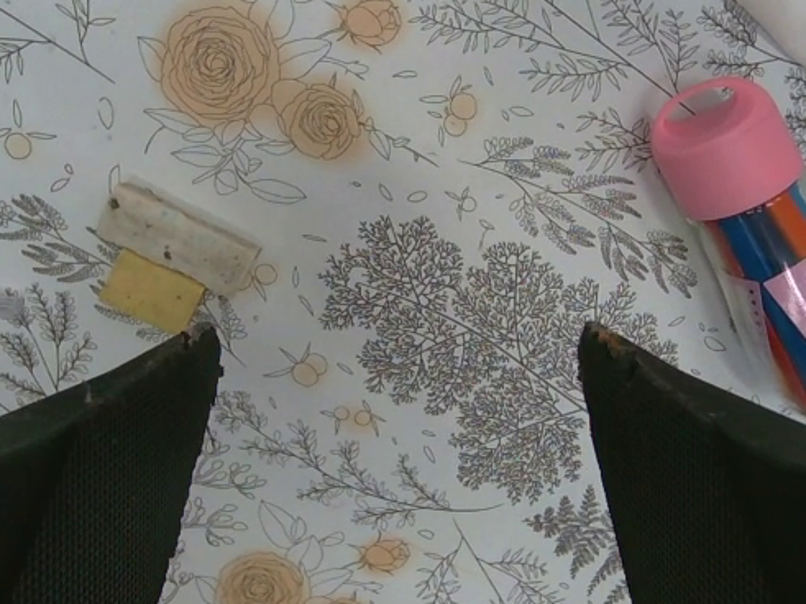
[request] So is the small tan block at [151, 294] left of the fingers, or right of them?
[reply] Should be left.
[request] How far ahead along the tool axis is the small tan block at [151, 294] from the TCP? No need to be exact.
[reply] About 56 mm along the axis.
